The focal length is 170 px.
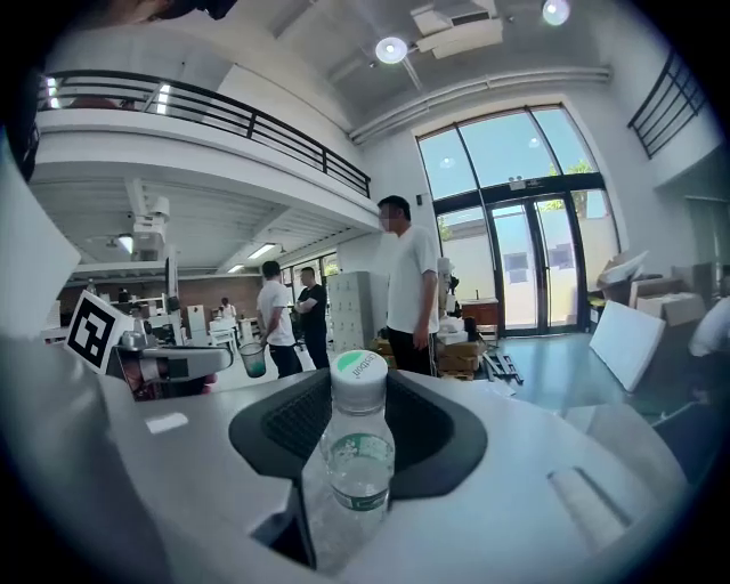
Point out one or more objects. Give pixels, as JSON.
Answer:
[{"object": "bottle", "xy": [362, 457]}]

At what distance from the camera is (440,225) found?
3.008 m

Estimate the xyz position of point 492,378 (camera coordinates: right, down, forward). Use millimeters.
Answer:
(1413, 1011, 1489)

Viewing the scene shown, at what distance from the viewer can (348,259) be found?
393.9 centimetres

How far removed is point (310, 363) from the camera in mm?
3082

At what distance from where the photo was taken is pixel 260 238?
312.3cm

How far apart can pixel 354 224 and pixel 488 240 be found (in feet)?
7.714

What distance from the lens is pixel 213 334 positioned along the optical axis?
3.421 meters

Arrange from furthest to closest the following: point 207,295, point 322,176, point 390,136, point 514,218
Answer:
point 207,295, point 390,136, point 514,218, point 322,176

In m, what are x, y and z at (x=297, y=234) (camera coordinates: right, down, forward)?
(-1.457, -1.140, 3.630)

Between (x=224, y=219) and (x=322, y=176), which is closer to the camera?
(x=322, y=176)

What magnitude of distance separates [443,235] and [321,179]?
232.5 centimetres

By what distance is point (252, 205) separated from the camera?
83.99 inches

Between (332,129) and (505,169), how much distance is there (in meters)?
3.404

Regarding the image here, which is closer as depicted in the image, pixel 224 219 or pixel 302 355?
pixel 224 219

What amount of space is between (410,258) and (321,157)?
2.613 meters

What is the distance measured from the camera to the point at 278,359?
1.507 m

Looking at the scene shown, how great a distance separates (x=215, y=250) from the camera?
3370 mm
